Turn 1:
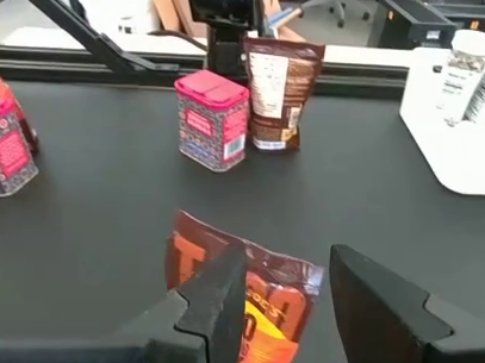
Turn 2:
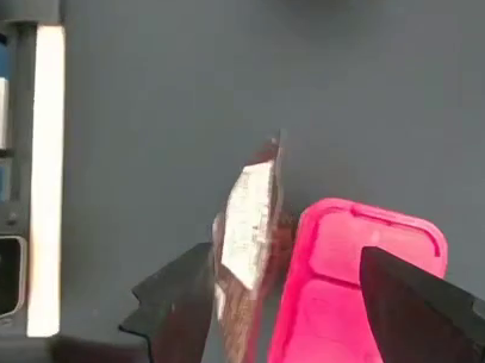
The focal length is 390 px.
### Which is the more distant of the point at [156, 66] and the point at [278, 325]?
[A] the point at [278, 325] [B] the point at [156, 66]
B

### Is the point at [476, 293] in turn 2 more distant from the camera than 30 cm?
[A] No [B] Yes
A

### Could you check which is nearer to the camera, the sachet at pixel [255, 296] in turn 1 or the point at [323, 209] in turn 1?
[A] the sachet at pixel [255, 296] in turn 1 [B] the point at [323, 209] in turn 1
A

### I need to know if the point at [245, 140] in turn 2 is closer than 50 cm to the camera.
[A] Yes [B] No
A

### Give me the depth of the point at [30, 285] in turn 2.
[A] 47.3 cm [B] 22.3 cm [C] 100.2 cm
B

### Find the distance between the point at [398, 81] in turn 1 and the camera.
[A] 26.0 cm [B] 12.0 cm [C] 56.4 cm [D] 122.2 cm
C

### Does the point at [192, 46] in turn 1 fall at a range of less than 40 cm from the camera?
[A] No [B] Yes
A

